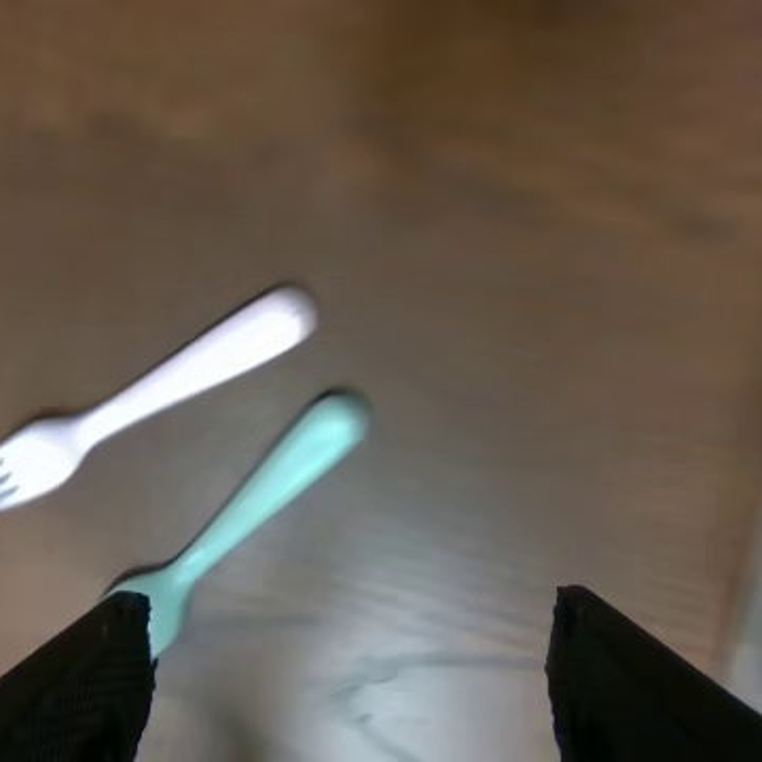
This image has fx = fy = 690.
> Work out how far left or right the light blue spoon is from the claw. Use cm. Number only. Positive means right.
-0.3
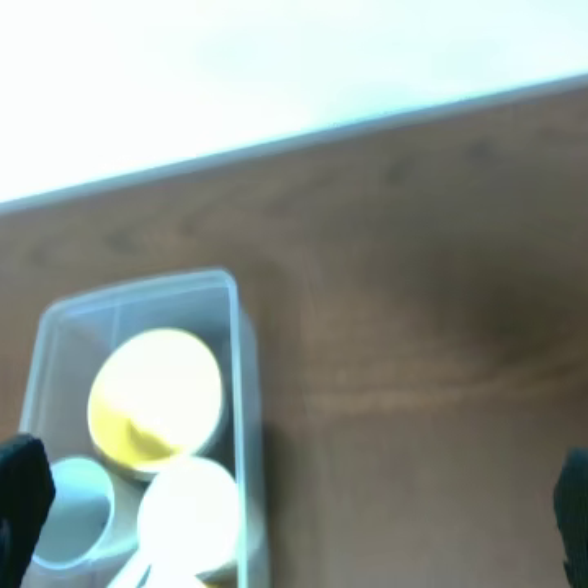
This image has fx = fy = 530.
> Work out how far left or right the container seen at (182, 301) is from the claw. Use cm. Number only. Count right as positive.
-10.3
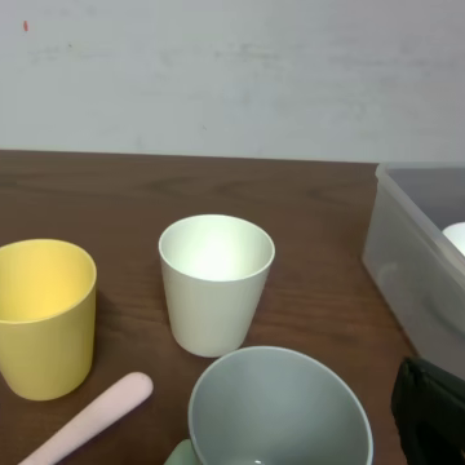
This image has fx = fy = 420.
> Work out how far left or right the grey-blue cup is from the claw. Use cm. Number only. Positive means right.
4.8
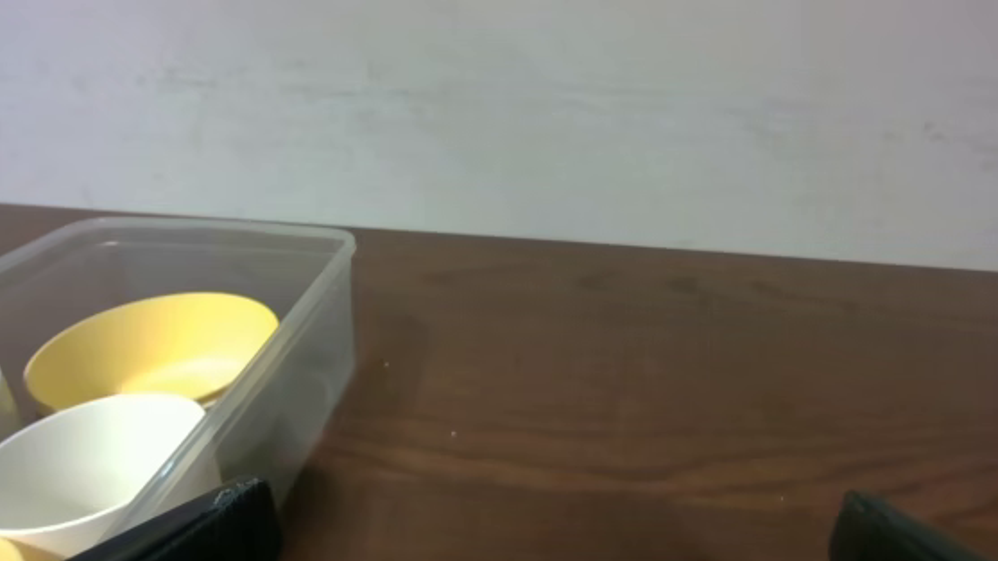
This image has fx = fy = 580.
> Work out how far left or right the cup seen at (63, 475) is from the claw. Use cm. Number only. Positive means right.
-21.3
